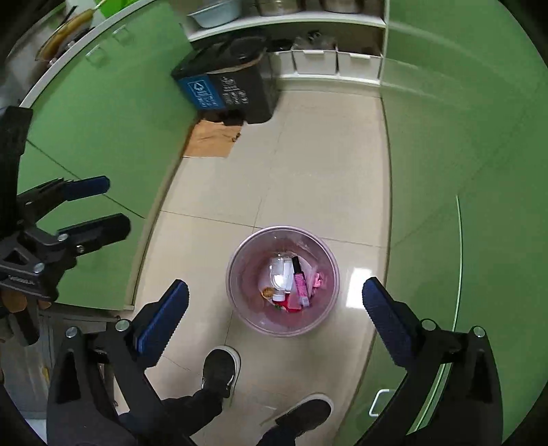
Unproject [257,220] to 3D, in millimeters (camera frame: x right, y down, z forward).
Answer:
(-58, -8, 744)

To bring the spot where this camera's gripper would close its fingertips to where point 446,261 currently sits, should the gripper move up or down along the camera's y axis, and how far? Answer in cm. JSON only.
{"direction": "down", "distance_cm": 2.1}

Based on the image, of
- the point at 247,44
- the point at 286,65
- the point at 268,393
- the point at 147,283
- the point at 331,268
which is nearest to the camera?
the point at 331,268

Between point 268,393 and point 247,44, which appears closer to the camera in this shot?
point 268,393

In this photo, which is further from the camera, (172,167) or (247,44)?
(172,167)

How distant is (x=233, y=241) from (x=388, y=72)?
2.991 feet

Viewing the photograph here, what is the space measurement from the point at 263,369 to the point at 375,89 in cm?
126.9

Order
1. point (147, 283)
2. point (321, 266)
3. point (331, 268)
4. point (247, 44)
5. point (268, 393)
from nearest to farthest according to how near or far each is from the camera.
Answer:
1. point (331, 268)
2. point (321, 266)
3. point (268, 393)
4. point (247, 44)
5. point (147, 283)

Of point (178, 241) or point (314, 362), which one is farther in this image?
point (178, 241)

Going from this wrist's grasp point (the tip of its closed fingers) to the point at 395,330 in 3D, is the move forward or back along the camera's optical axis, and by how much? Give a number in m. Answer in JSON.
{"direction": "back", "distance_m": 0.058}

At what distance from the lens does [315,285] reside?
0.49 m

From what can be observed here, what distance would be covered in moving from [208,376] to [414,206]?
77.0 cm

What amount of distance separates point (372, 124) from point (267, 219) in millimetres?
621

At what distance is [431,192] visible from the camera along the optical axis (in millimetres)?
317

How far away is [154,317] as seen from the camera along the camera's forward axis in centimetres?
7.3

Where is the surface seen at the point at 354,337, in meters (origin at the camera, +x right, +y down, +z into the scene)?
(0.245, 0.350, 0.544)

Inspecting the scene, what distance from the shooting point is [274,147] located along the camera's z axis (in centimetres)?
84.1

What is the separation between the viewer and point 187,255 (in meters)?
0.76

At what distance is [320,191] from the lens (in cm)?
73.0

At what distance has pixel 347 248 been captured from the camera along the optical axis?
0.64 metres

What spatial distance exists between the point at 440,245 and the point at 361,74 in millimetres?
910

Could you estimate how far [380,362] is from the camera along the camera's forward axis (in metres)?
0.38

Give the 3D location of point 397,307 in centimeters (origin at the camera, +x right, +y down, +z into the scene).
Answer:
(5.6, 3.8, 7.8)

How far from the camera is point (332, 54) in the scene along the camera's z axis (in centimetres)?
70.4

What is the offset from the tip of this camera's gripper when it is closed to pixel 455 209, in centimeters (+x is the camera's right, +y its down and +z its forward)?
(26.4, -5.5, 9.5)

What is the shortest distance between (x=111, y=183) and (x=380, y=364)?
98.7cm

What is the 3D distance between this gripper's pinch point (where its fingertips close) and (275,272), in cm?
43.2
